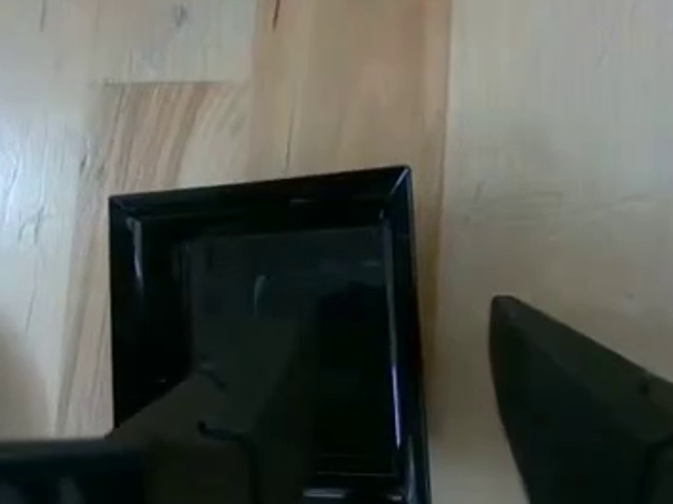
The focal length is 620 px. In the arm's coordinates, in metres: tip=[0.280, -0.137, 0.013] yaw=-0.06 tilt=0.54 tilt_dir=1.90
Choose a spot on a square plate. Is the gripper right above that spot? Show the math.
Square plate: pixel (263, 339)
Where the gripper would land: (414, 319)
Offset right in the picture ~ -0.017 m
Offset up in the picture ~ -0.002 m
Picture right, in the arm's axes = (cos(yaw), sin(yaw)) = (cos(-0.06), sin(-0.06)) = (0.998, -0.060)
Picture up, in the arm's axes = (-sin(yaw), cos(yaw)) = (0.060, 0.998)
Move = offset right * picture right + offset up * picture up = -0.017 * (0.998, -0.060) + (-0.002) * (0.060, 0.998) = (-0.017, -0.001) m
Goal = tip + move = (0.280, -0.137) + (-0.017, -0.001) = (0.263, -0.138) m
Distance to move = sqrt((-0.017)**2 + (-0.001)**2) = 0.017 m
Lined up (within 0.02 m)? 0.017 < 0.02, so yes
